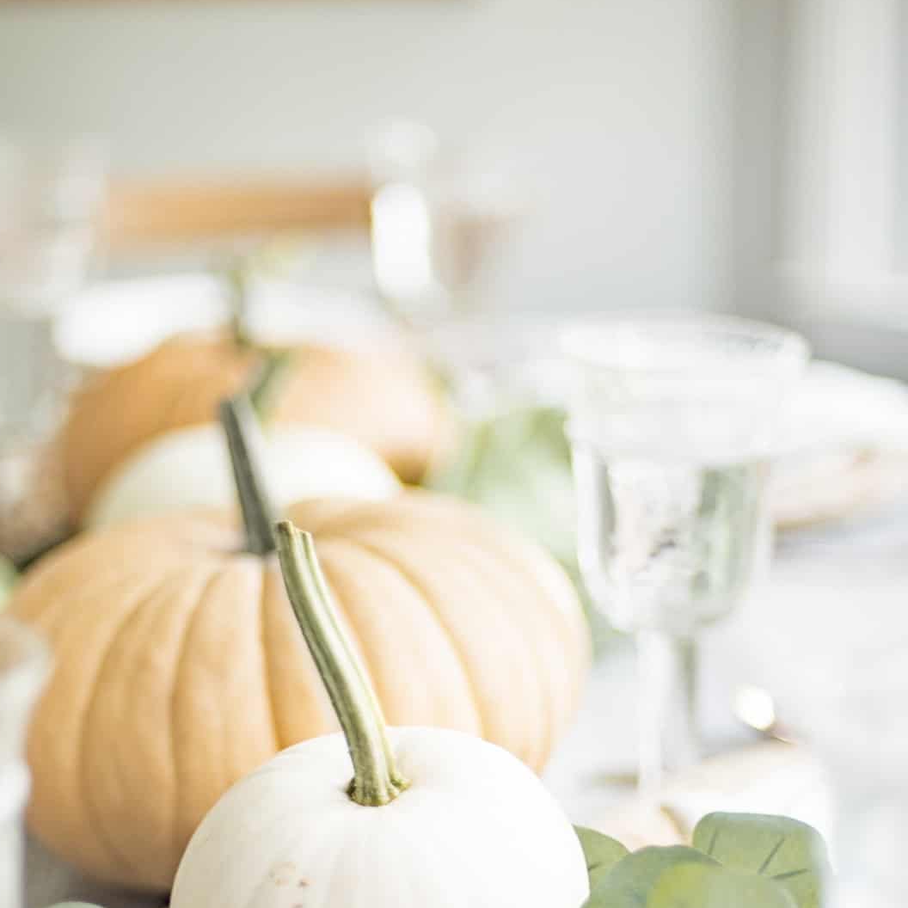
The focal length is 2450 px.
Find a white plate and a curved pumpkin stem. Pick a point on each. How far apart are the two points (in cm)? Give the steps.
White plate: at (205, 307), depth ≈ 170.4 cm
Curved pumpkin stem: at (339, 672), depth ≈ 64.0 cm
Gap in the image plane ≈ 27.4 cm
Depth gap = 170.4 - 64.0 = 106.4 cm
Distance = √(gap in the image plane² + depth gap²) = √(27.4² + 106.4²) = 109.9 cm
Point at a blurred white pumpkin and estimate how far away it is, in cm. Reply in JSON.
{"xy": [214, 483], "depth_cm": 98.8}
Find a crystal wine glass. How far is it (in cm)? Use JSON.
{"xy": [671, 491], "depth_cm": 79.9}
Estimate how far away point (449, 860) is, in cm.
63.4
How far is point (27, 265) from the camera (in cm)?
121.9
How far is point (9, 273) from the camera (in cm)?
120.2
